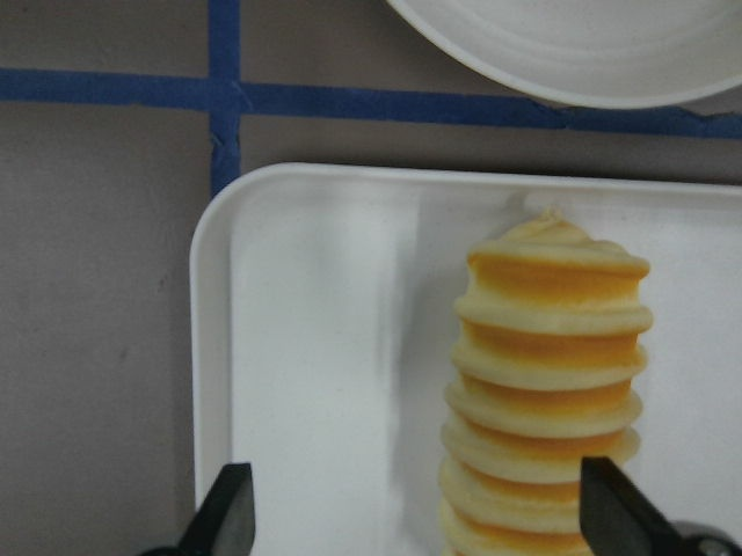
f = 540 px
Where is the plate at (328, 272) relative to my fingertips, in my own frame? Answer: Should be 2.8 cm left, 5.6 cm up and 3.7 cm forward.
